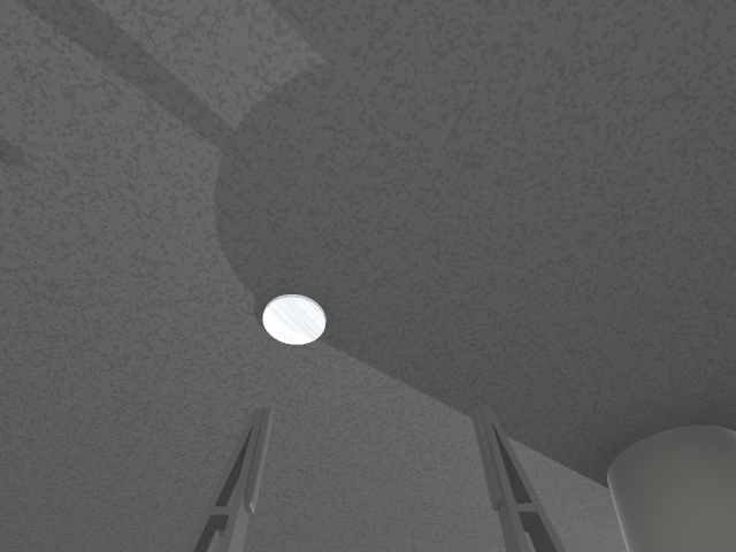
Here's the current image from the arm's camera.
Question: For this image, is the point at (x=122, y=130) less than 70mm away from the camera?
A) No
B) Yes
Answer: A) No

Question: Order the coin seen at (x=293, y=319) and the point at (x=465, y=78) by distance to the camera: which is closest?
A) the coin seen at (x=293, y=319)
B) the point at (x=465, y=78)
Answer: B) the point at (x=465, y=78)

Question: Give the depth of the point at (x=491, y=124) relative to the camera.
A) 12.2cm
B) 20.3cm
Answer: A) 12.2cm

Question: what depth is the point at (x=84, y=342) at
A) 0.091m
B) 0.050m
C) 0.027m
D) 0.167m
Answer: D) 0.167m

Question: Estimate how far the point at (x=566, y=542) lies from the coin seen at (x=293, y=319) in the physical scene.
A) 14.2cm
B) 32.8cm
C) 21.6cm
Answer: C) 21.6cm

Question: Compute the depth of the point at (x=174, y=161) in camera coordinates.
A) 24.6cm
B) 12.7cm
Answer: B) 12.7cm

